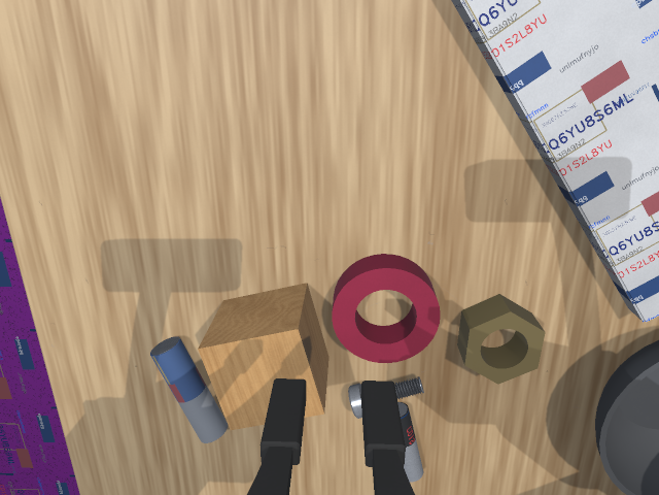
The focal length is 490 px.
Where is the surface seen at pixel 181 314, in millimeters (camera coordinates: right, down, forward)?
(-85, 38, 280)

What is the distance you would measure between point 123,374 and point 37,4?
202mm

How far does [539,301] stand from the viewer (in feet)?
0.88

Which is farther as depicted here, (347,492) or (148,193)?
(347,492)

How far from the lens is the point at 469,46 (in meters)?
0.22

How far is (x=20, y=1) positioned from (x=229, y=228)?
14.0cm

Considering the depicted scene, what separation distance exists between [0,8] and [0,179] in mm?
83

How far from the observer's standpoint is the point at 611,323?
27.1 centimetres

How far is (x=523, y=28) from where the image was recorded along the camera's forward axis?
205 mm

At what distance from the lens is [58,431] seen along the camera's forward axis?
146.9cm

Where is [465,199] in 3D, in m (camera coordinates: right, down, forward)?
(0.069, -0.024, 0.249)

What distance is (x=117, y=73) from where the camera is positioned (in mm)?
234

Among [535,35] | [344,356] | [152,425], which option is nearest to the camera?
[535,35]

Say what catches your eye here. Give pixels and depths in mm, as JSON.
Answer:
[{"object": "battery", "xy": [189, 389], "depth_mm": 279}, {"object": "nut", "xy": [508, 354], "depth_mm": 270}, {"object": "bolt", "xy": [401, 390], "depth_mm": 278}, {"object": "block", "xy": [265, 353], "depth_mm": 229}]

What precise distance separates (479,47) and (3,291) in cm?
144.3

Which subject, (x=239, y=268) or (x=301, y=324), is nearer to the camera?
(x=301, y=324)

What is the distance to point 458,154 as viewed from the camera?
0.789 feet

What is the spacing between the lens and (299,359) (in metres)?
0.23
